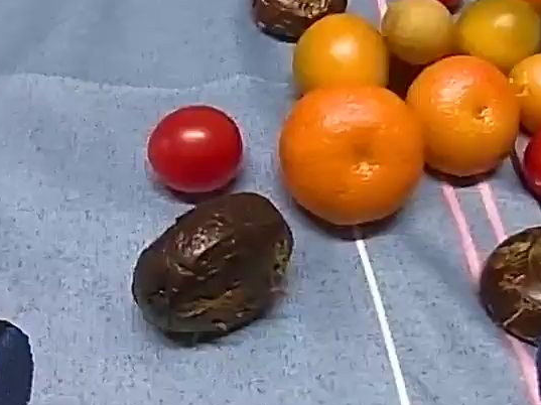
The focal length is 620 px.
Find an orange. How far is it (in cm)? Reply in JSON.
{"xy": [351, 144], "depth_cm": 17.9}
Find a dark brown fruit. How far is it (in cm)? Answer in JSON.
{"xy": [211, 272], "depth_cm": 14.7}
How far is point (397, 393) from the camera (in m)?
0.161
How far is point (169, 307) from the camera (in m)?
0.148
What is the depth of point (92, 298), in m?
0.175
